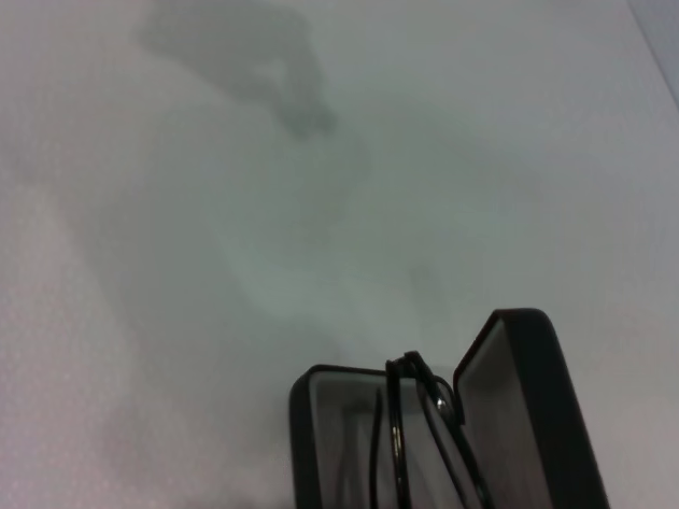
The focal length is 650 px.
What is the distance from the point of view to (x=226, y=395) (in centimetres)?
23.7

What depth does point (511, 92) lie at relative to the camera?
0.448 m

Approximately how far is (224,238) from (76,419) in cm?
9.2

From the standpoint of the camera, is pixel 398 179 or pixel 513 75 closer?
pixel 398 179

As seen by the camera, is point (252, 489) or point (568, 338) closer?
point (252, 489)

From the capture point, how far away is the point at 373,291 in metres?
0.296

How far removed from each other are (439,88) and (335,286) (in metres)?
0.182

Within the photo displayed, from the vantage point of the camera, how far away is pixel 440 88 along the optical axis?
410mm

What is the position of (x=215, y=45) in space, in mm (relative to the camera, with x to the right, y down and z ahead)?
(-61, -104, 326)

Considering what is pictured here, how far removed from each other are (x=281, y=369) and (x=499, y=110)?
10.19 inches

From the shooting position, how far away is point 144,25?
1.011 feet

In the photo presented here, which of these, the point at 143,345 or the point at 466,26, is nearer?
the point at 143,345

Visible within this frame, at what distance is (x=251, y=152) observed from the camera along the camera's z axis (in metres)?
0.302

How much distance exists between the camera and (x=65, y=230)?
0.780ft

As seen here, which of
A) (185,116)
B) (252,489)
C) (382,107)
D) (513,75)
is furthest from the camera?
(513,75)

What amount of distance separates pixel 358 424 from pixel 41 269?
12.5cm

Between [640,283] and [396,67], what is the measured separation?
0.201 meters

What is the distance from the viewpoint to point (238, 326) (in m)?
0.253

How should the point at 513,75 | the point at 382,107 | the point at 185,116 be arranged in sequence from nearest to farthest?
the point at 185,116 → the point at 382,107 → the point at 513,75

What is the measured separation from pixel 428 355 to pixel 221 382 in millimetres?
97

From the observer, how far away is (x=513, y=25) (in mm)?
500

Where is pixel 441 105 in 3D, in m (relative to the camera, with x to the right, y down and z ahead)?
(0.063, -0.091, 0.401)

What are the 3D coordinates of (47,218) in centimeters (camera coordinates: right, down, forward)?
(-10.5, -1.3, 23.7)
